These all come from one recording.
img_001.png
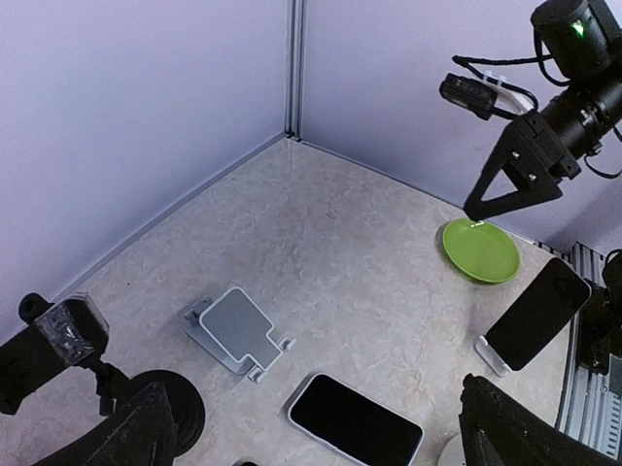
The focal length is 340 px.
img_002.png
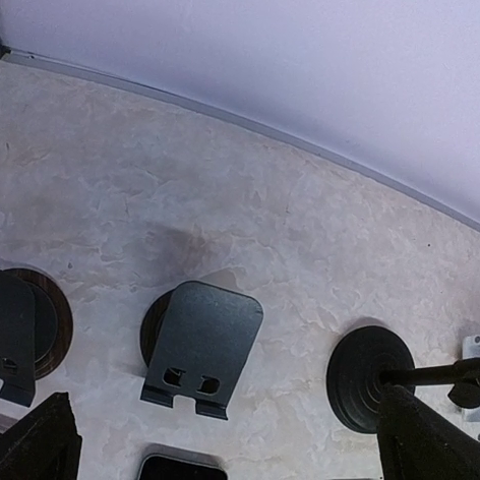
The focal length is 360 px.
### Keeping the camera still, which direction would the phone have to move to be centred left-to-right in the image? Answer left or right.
right

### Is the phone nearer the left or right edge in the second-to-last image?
right

